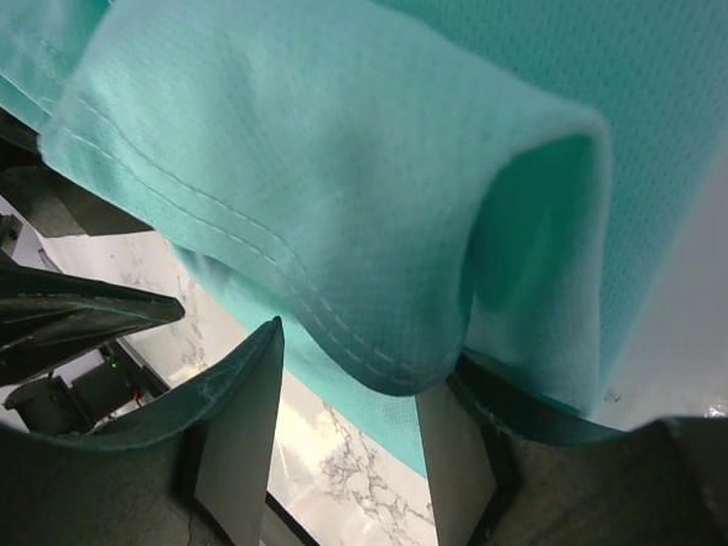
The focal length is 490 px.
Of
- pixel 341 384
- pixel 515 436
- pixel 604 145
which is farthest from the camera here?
pixel 341 384

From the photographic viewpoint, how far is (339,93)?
88 millimetres

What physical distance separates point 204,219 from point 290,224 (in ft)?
0.083

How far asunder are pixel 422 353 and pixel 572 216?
0.127ft

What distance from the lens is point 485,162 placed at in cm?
8.1

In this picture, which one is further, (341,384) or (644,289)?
(341,384)

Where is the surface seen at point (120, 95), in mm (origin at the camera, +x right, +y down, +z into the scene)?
(-58, -42, 112)

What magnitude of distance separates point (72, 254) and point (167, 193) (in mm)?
528

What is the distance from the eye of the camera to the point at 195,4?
96 mm

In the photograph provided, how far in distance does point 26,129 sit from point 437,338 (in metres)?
0.201

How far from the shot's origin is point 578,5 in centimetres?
8.3

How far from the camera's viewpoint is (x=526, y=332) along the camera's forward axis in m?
0.104

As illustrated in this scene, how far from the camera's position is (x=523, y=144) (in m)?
0.079

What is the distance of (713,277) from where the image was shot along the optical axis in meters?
0.091

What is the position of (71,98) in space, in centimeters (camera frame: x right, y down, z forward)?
(-7.4, -4.4, 11.9)

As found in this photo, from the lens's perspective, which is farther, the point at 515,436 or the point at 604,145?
the point at 604,145

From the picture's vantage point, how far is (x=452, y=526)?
93 millimetres

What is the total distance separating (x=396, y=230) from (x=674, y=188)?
5.1 cm

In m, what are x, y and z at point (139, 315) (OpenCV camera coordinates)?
(-0.095, 0.018, 0.201)

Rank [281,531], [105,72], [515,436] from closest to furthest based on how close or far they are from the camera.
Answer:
1. [515,436]
2. [105,72]
3. [281,531]

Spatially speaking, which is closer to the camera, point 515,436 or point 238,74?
point 515,436

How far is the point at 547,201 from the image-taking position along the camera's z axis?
90 mm

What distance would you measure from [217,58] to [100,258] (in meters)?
0.425
